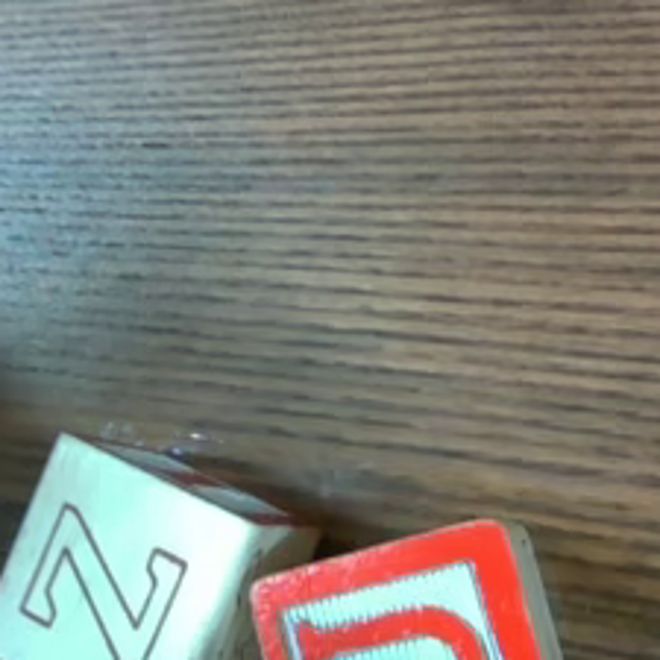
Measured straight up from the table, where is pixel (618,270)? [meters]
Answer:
0.000 metres
